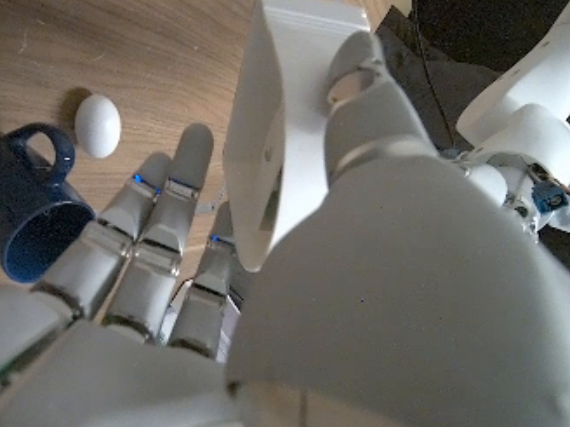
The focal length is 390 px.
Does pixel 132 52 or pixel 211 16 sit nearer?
pixel 132 52

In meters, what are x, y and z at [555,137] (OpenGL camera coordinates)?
(0.206, 0.051, -0.352)

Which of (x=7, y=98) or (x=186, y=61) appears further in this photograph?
(x=186, y=61)

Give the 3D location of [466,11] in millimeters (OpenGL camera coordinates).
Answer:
(799, 836, -2056)

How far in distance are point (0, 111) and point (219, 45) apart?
0.272 m

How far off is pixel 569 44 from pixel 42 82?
0.472m

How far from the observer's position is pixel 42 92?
0.333 meters

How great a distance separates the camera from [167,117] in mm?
493

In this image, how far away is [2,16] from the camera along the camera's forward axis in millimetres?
275

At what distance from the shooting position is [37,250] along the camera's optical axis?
311 mm

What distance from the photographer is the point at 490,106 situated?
0.411 metres

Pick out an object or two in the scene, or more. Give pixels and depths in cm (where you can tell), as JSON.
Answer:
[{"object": "ball", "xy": [99, 120], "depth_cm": 36.5}, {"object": "mug", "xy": [21, 198], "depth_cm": 27.0}, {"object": "timer", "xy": [289, 92]}]

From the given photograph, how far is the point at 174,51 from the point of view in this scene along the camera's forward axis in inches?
17.43

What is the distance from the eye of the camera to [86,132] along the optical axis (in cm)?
36.4

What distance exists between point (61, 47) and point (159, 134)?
176mm

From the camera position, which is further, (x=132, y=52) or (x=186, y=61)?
(x=186, y=61)

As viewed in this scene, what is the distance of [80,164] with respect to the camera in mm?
414
